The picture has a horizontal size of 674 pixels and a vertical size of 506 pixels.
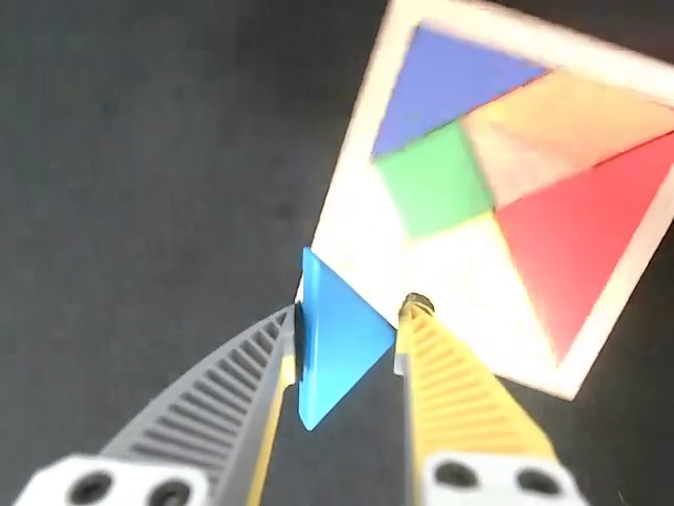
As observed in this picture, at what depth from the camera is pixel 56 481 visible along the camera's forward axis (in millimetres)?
69

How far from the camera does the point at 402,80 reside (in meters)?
0.17

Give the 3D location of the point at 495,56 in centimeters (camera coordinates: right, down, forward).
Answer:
(5.7, -6.4, 16.2)

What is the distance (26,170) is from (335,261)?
0.13 metres

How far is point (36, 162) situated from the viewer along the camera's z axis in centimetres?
19.7

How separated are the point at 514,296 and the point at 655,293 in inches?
2.02

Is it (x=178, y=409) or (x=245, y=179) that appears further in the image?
(x=245, y=179)

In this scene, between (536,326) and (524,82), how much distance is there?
0.09 m

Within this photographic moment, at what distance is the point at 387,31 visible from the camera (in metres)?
0.16

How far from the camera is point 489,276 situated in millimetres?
185

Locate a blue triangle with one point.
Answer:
(338, 343)

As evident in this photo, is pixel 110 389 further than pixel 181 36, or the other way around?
pixel 110 389

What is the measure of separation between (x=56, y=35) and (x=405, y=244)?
0.15m

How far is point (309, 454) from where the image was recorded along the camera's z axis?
22.7cm

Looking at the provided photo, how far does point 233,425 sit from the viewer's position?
3.41 inches

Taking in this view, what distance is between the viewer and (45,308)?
223mm

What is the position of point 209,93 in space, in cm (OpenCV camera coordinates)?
(-4.3, -5.7, 17.9)
